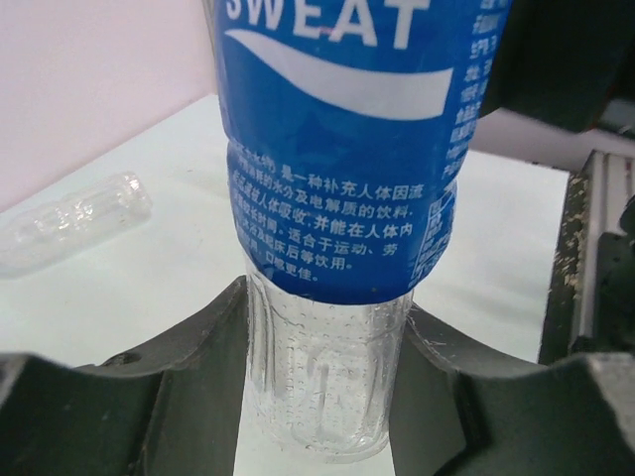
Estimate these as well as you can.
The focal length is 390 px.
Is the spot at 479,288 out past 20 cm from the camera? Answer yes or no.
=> yes
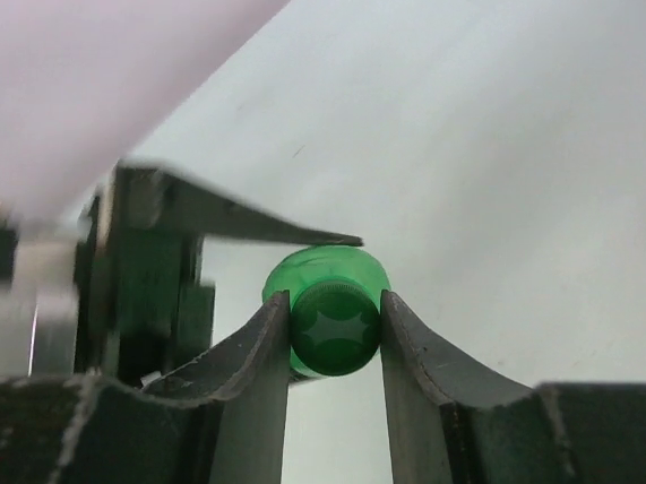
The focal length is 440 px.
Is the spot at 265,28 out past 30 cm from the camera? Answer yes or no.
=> yes
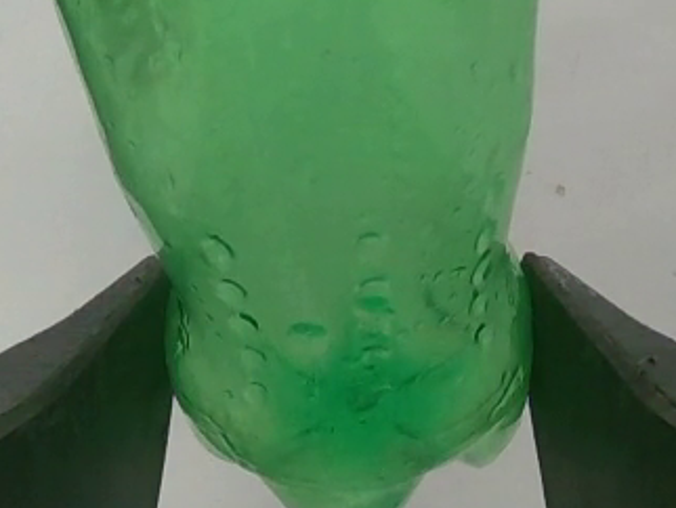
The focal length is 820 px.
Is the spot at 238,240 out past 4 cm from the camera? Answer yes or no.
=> yes
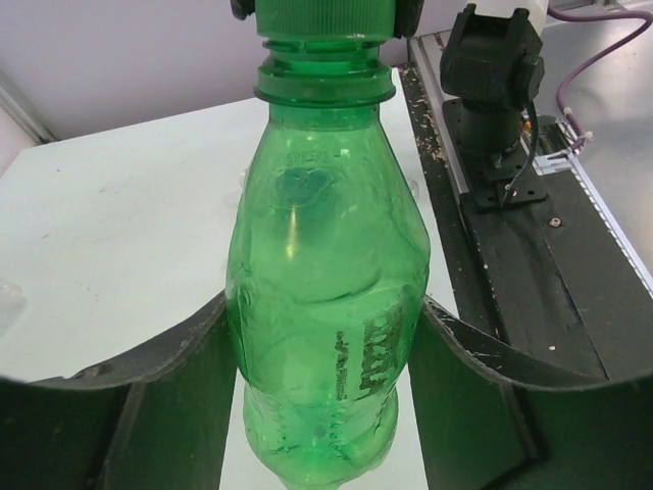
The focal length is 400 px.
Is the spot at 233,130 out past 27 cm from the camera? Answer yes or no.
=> yes
